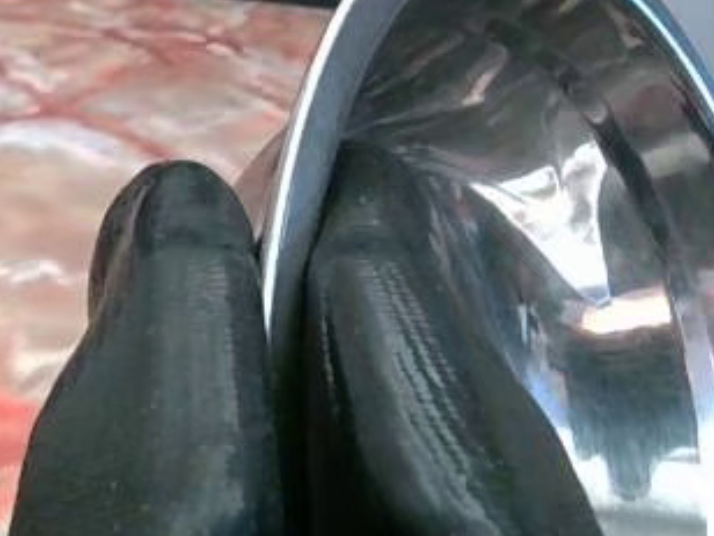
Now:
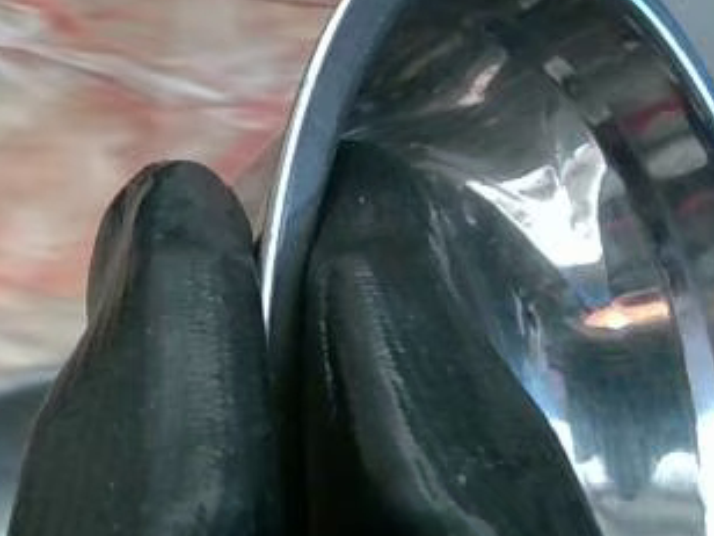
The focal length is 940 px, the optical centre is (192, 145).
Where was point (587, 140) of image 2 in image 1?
moved
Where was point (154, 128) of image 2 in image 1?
hidden
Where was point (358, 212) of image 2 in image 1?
on the gripper
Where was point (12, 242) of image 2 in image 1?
hidden
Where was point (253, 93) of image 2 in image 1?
hidden
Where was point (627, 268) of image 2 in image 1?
moved
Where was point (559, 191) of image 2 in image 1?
moved
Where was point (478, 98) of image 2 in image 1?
moved
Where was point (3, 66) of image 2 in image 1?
hidden
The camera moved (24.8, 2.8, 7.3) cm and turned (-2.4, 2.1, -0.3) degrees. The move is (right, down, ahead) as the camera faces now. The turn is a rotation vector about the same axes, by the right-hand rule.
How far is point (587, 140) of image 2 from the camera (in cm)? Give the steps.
In image 1: it moved, so can't triangulate
Depth ~ 16.7 cm
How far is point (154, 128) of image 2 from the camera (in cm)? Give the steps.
In image 1: hidden, so can't triangulate
Depth ~ 53.9 cm
